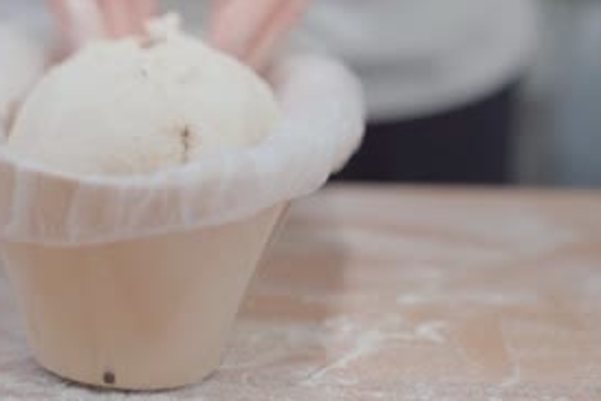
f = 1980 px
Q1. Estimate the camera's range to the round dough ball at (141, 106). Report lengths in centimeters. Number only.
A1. 89.6

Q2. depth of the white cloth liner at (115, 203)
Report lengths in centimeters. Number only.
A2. 83.0

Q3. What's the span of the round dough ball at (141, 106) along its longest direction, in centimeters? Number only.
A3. 11.8

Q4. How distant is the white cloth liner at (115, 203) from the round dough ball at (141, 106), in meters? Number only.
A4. 0.078

